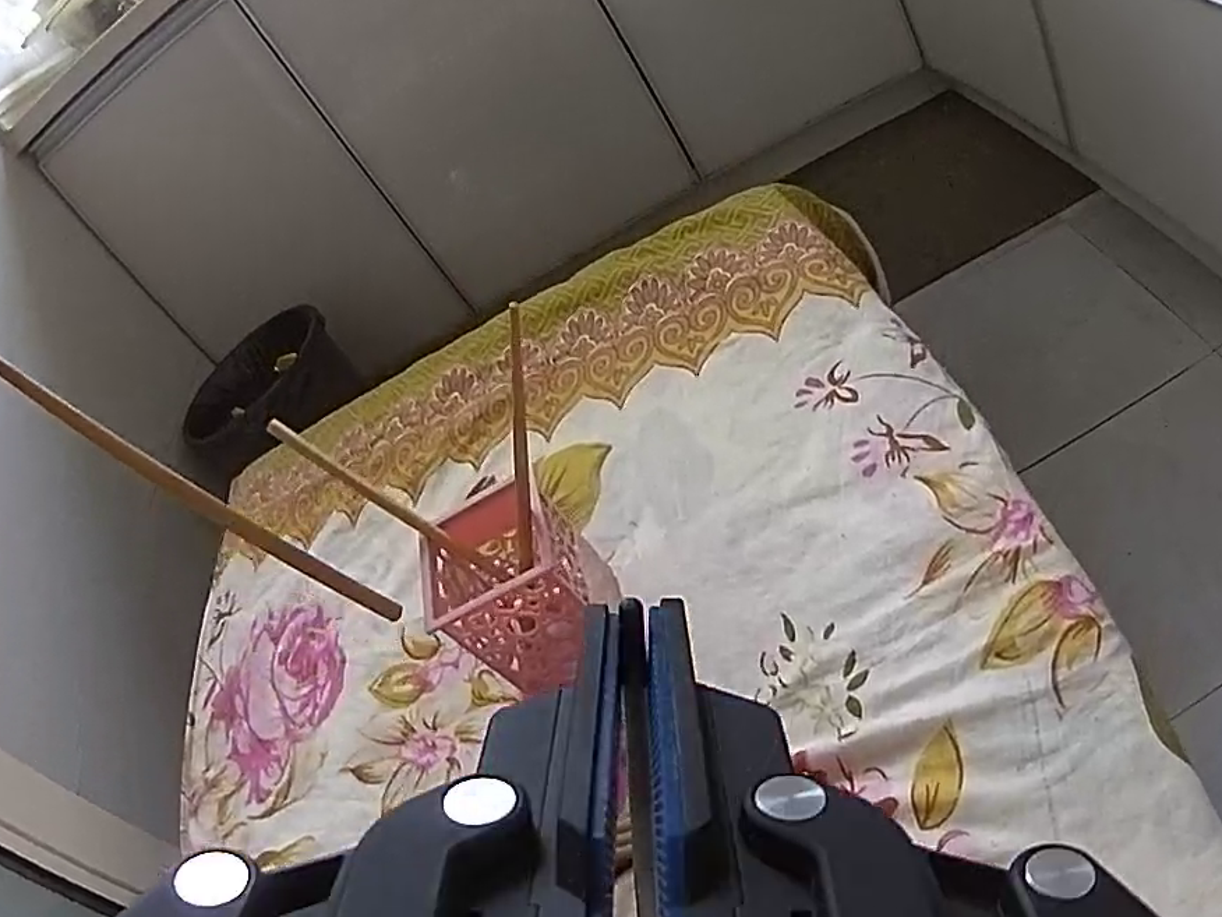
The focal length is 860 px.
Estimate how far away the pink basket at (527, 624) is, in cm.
45.7
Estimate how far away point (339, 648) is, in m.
0.591
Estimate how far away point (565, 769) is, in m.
0.083
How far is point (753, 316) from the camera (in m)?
0.615
